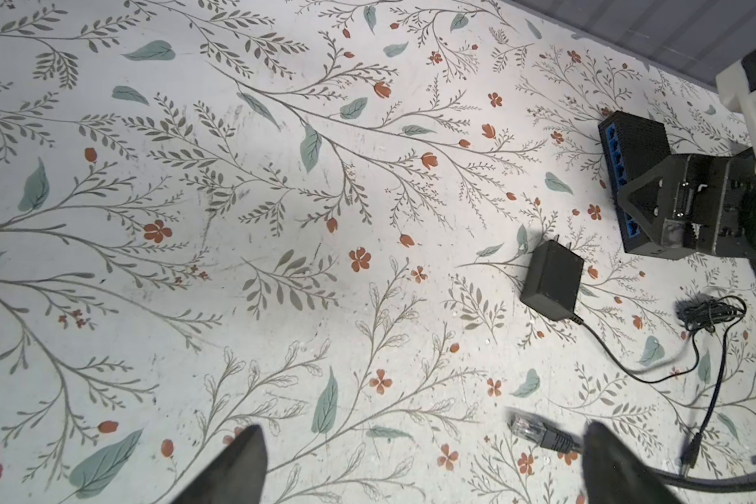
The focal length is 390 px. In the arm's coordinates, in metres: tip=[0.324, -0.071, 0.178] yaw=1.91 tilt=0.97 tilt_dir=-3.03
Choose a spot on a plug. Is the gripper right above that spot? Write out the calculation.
Plug: pixel (525, 427)
Spot straight below the gripper: (335, 440)
Gap right in the image ~ 0.132 m
Gap up in the image ~ 0.005 m
Image right, in the arm's axes = (cos(yaw), sin(yaw)) = (cos(1.91), sin(1.91)) = (-0.333, 0.943)
Image up, in the arm's axes = (-sin(yaw), cos(yaw)) = (-0.943, -0.333)
Move = gap right * image right + gap up * image up = 0.132 * (-0.333, 0.943) + 0.005 * (-0.943, -0.333) = (-0.049, 0.123) m
Target = tip + move = (0.324, -0.071) + (-0.049, 0.123) = (0.275, 0.052) m
Length of the move = sqrt((-0.049)**2 + 0.123**2) = 0.132 m
Lined up (within 0.02 m)? 0.132 >= 0.02, so no
